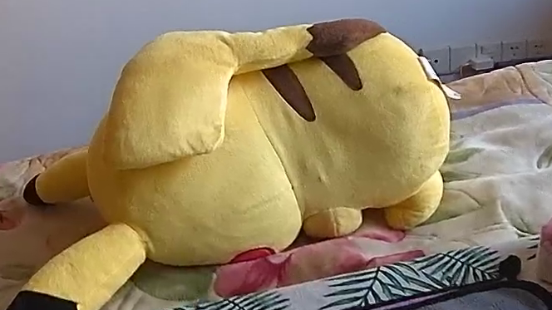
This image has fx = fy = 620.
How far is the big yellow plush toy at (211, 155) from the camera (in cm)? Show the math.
True size ≈ 22.7 cm
Endpoints: (175, 32), (240, 252)
Size in pixels = sqrt((240 - 175)^2 + (252 - 32)^2) = 229 px
Depth = focal length * true size / size in pixels = 620 * 22.7 / 229 = 61.5 cm
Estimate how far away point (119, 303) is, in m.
0.541
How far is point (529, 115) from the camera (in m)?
0.885
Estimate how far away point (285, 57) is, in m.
0.611
